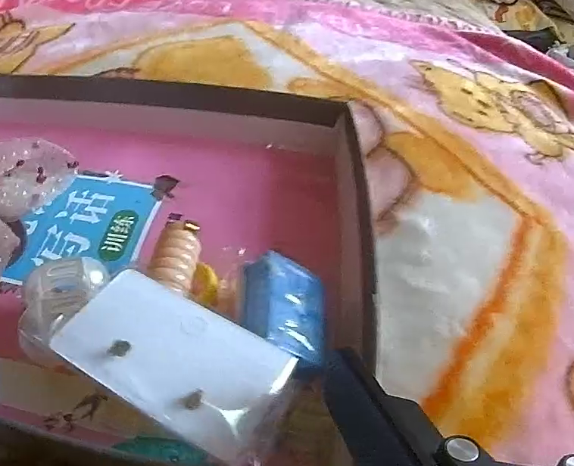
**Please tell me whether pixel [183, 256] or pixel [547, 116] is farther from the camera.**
pixel [547, 116]

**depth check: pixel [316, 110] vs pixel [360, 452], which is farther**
pixel [316, 110]

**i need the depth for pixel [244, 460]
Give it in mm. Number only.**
110

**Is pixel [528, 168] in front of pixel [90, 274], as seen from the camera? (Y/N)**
N

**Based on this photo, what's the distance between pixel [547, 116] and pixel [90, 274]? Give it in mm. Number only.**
455

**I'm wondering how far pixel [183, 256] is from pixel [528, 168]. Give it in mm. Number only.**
291

